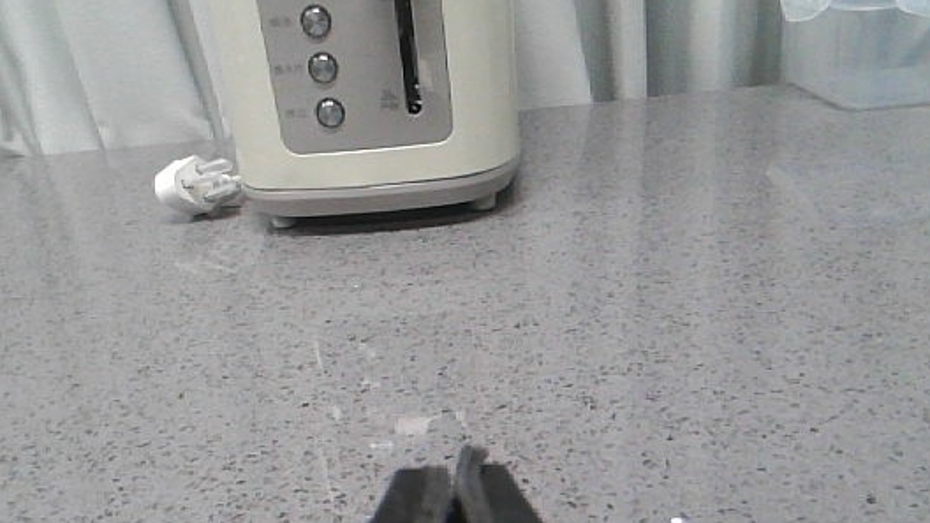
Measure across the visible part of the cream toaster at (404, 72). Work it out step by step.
Physical span ~ 13.9 cm
Edge pixels: (227, 83), (513, 66)
Span in the image = sqrt((513 - 227)**2 + (83 - 66)**2) = 287 px
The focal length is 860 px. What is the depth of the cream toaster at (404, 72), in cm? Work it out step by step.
Depth = focal length * physical span / span in the image = 860 * 13.9 / 287 = 41.7 cm
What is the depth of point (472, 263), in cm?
39.6
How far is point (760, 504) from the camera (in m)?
0.23
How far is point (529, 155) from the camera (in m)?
0.55
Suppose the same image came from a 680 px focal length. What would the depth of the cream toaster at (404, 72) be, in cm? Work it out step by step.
Depth = focal length * physical span / span in the image = 680 * 13.9 / 287 = 32.9 cm
